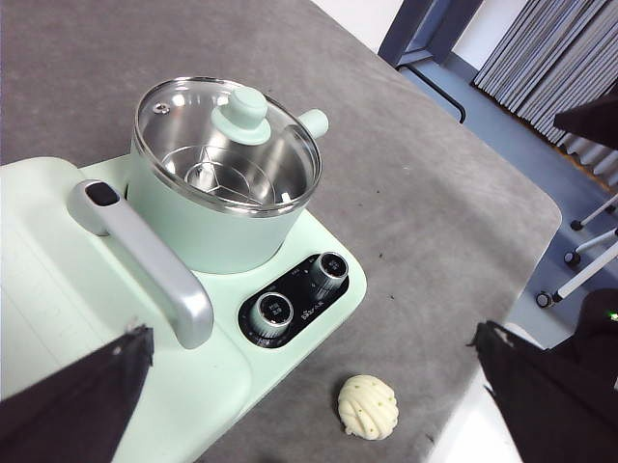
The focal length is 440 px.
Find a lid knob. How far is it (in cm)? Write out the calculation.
Pixel: (238, 120)
Edge pixels: (228, 100), (267, 139)
Size in pixels = sqrt((267 - 228)**2 + (139 - 100)**2) = 55 px
Real size ~ 4.2 cm
Distance = focal length * real size / size in pixels = 440 * 4.2 / 55 = 33.6 cm
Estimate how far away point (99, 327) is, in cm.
28.3
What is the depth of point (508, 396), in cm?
10.6
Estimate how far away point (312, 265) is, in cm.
42.4
